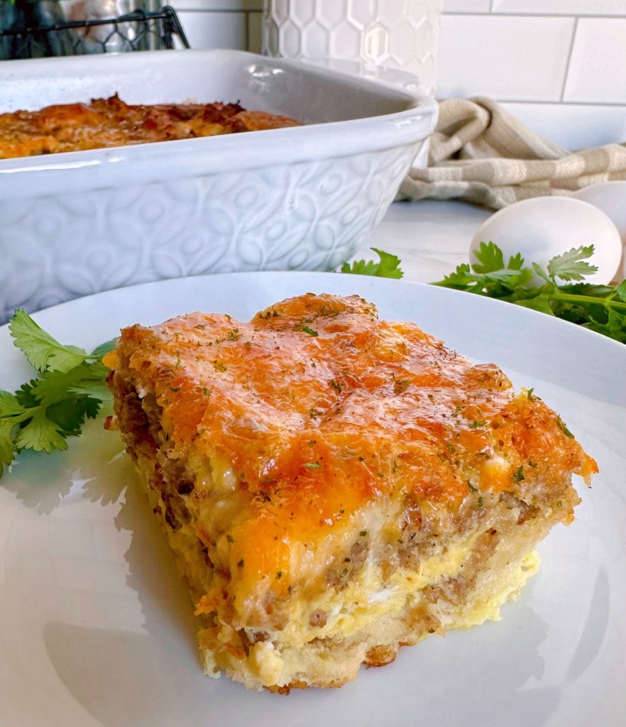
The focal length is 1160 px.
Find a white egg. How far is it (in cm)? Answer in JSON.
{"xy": [553, 233], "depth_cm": 39.9}
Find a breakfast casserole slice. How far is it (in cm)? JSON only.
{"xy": [334, 483], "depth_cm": 26.4}
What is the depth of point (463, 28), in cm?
56.6
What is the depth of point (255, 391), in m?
0.286
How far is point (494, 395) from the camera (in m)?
0.287
